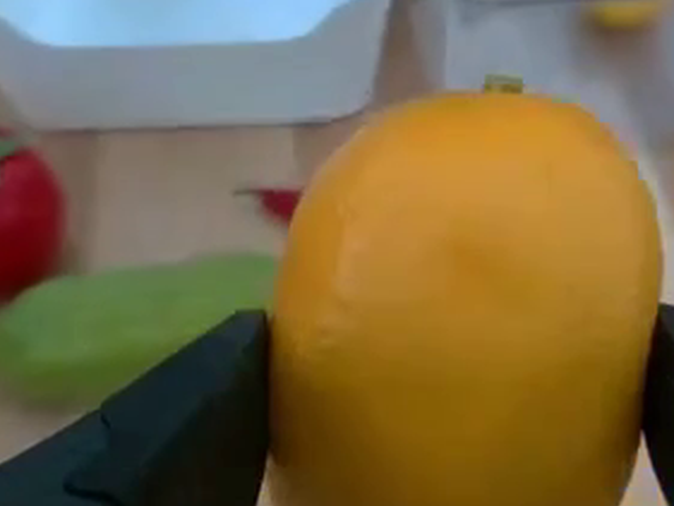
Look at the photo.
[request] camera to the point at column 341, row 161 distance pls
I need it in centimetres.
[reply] 10.2 cm
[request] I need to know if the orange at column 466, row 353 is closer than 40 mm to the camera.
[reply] no
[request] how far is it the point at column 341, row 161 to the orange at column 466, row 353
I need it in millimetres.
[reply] 30 mm
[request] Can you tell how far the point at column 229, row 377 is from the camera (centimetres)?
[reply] 8.5 cm
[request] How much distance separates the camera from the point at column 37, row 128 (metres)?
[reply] 0.380 m
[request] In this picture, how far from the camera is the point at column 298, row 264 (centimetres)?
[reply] 9.9 cm
